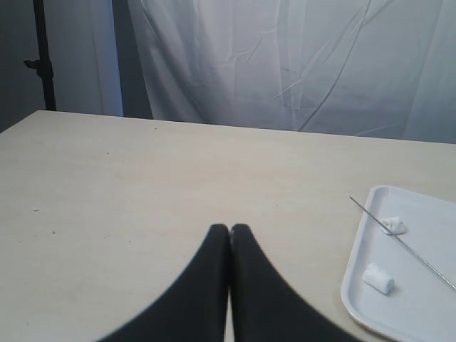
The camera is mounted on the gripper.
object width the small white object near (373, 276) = 2cm
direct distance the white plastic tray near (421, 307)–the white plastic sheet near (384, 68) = 55cm
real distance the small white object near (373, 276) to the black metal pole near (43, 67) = 72cm
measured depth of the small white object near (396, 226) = 43cm
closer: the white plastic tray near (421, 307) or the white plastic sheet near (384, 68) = The white plastic tray
